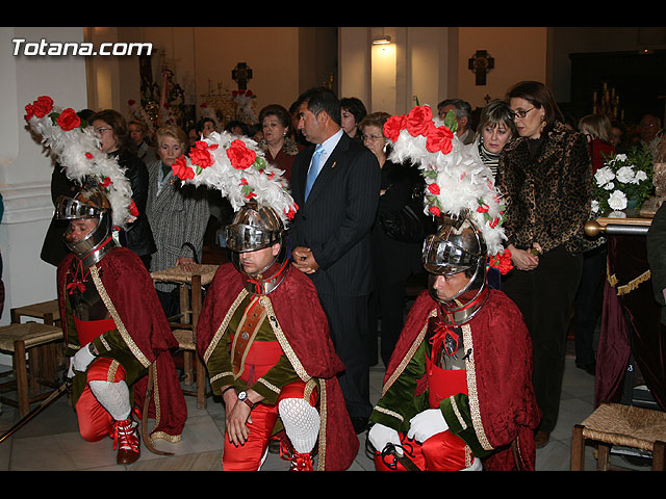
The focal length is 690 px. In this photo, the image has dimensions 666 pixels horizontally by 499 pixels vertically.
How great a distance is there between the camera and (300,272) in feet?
11.7

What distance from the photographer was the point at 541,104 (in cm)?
365

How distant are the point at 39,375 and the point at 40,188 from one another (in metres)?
1.54

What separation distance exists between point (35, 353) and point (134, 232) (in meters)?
1.13

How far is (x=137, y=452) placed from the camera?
3.91 meters

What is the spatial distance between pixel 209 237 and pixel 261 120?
5461mm

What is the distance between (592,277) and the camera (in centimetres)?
547

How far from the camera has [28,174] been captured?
5.57m

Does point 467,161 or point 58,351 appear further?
point 58,351

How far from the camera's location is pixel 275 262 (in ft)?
11.4

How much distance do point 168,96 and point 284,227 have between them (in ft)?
35.7

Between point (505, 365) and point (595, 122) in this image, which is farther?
point (595, 122)

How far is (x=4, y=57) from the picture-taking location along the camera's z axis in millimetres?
5355

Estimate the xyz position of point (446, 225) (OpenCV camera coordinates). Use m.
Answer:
(0.49, -0.11, 2.96)

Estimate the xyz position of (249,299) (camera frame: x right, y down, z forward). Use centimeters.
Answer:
(-43, 26, 349)

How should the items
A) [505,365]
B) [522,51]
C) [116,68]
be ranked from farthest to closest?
[522,51], [116,68], [505,365]

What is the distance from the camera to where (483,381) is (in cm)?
290

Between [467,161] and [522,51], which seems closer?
[467,161]

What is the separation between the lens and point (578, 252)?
12.1 ft

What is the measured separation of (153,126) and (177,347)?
29.7ft

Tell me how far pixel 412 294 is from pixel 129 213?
359 centimetres

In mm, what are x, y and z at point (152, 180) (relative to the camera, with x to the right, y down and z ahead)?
(-1457, -559, 5531)

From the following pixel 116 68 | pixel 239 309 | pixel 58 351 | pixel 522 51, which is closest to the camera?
pixel 239 309
